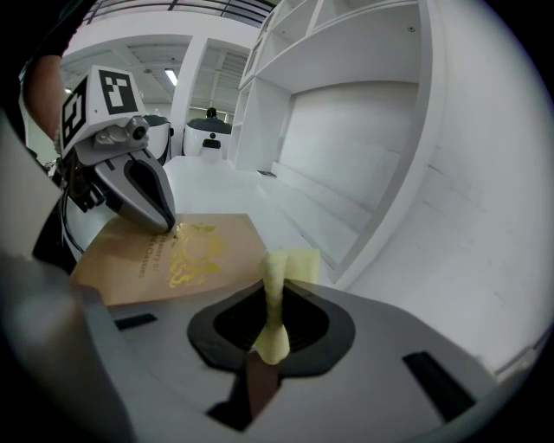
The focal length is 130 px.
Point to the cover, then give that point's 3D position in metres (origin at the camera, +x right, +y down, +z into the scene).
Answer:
[187,250], at (-0.098, 0.036, 0.124)

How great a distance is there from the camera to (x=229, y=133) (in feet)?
3.602

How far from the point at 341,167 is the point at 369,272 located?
367mm

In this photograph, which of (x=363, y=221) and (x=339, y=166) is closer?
(x=363, y=221)

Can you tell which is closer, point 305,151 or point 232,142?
point 305,151

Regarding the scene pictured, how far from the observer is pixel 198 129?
0.939m

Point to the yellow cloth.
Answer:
[291, 264]

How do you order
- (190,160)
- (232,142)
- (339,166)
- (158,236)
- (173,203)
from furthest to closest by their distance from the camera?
1. (232,142)
2. (190,160)
3. (339,166)
4. (173,203)
5. (158,236)

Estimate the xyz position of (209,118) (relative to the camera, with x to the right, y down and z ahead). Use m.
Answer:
(-0.630, -0.918, 0.958)

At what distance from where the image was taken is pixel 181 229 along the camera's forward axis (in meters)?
0.147

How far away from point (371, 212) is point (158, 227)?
1.550 feet

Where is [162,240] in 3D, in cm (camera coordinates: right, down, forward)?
(-13.3, 2.6, 12.2)

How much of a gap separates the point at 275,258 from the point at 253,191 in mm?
385

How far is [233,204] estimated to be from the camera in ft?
1.096

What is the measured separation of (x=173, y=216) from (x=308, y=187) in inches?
19.75

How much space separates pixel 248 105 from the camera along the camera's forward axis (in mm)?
527

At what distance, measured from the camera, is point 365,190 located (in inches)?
14.18

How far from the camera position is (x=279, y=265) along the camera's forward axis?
95 mm

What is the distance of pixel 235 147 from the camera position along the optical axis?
79.3cm
